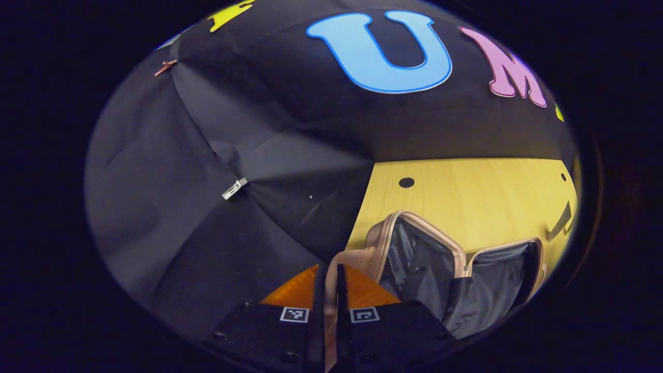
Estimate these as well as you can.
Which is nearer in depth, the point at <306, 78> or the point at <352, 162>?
The point at <306, 78>, I think.

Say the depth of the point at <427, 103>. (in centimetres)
I'd estimate 34.7 cm.

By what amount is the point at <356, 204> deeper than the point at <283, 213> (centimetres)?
14.9 cm more distance.

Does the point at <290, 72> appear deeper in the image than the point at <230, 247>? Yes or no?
no

